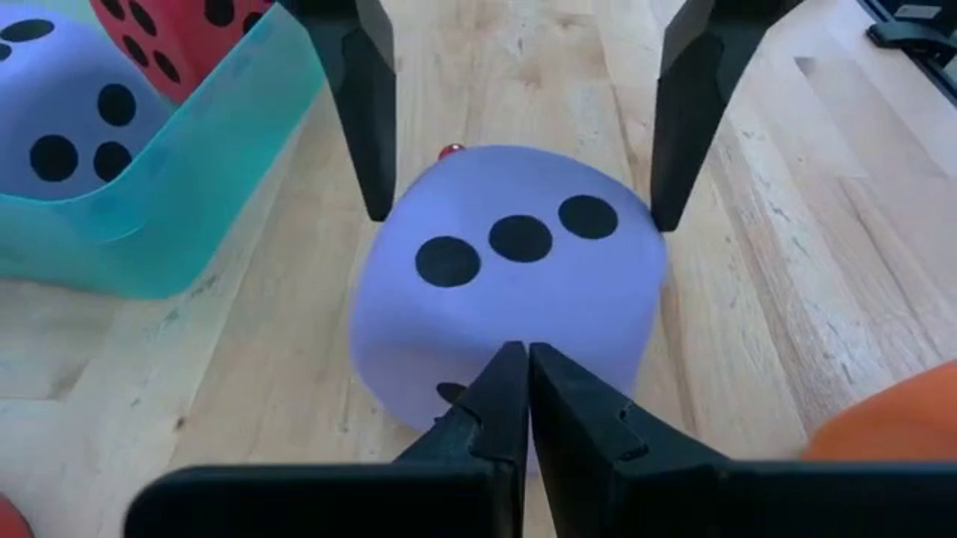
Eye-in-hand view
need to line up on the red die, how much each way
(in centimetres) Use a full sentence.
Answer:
In the wrist camera view, aligning the jaws with the red die takes a move of 16.4 centimetres left and 8.6 centimetres up.
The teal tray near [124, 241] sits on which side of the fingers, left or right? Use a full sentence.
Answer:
The lateral correction needed for the teal tray is to the left.
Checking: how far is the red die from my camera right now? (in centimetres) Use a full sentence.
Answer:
The camera sees the red die at a depth of 24.1 centimetres.
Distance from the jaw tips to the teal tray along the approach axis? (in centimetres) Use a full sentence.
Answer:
Along where the gripper points, the separation between its tips and the teal tray is 7.2 centimetres.
